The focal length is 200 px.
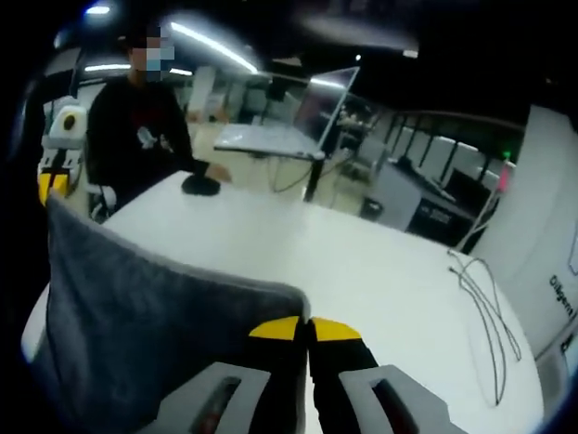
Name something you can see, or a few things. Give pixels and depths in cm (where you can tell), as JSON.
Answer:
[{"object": "towel", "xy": [156, 341]}, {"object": "table", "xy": [361, 274], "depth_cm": 32.7}]

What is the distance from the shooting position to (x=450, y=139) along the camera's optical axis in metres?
2.91

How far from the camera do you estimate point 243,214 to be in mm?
403

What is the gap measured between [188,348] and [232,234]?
234 mm

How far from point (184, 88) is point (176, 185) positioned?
4.14m

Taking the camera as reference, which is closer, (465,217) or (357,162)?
(465,217)

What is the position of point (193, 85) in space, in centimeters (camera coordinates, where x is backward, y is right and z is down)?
(-306.5, -199.9, -272.7)

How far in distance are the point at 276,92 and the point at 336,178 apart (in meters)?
2.13

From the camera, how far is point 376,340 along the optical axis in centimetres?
21.2

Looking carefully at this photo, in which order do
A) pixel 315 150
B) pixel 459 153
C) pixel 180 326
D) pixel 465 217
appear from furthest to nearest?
pixel 459 153, pixel 465 217, pixel 315 150, pixel 180 326

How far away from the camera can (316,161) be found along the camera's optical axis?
48.7 cm

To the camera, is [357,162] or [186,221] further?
[357,162]

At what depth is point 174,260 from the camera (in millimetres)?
253

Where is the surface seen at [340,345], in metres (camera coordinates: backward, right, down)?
(-0.072, 0.022, 0.057)

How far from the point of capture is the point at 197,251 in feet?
0.93

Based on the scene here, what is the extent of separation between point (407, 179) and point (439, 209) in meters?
0.49

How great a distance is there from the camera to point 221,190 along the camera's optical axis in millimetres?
469

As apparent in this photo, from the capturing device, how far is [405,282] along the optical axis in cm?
33.2
